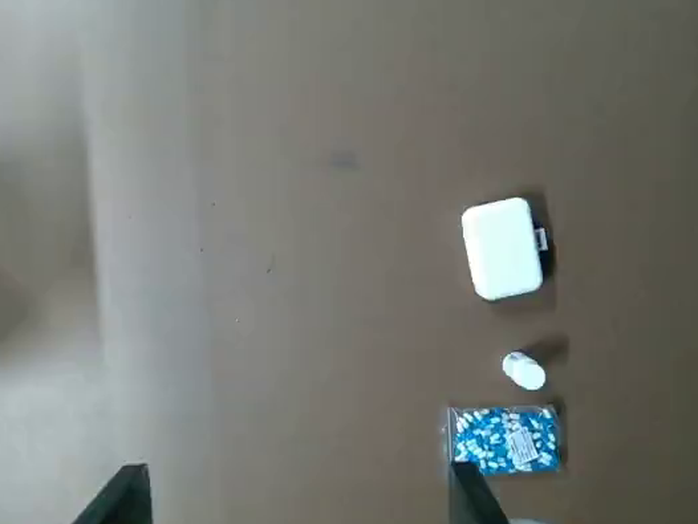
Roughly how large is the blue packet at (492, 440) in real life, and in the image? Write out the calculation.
Physical span ≈ 13.2 cm
Opposite edges: (450, 441), (559, 439)
Span in pixels = √((559 - 450)² + (441 - 439)²) = 109 px
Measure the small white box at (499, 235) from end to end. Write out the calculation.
Physical span ≈ 10.7 cm
Opposite edges: (492, 203), (512, 295)
Span in pixels = √((512 - 492)² + (295 - 203)²) = 94 px
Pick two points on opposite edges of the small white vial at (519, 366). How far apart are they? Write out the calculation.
Physical span ≈ 5.6 cm
Opposite edges: (506, 355), (542, 386)
Span in pixels = √((542 - 506)² + (386 - 355)²) = 48 px
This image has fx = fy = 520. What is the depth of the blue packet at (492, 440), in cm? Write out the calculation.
Depth = focal length × physical span / span in pixels = 520 × 13.2 / 109 = 63.0 cm
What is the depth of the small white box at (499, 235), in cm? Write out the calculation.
Depth = focal length × physical span / span in pixels = 520 × 10.7 / 94 = 59.2 cm
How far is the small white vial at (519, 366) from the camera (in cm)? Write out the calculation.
Depth = focal length × physical span / span in pixels = 520 × 5.6 / 48 = 60.7 cm
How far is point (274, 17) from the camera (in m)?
0.591
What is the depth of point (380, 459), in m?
0.637
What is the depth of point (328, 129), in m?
0.602
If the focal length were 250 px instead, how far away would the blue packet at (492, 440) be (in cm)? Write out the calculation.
Depth = focal length × physical span / span in pixels = 250 × 13.2 / 109 = 30.3 cm
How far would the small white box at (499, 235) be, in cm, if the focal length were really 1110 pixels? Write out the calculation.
Depth = focal length × physical span / span in pixels = 1110 × 10.7 / 94 = 126.4 cm
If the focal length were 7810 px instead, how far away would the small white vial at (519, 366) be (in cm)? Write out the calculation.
Depth = focal length × physical span / span in pixels = 7810 × 5.6 / 48 = 911.2 cm
